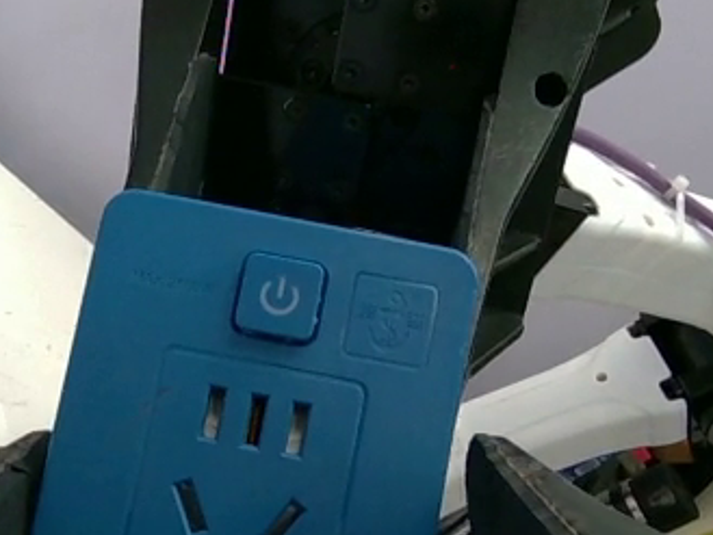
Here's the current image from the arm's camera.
> Is 4 cm more than the distance from the fingertips to the adapter near [258, 414]?
Yep
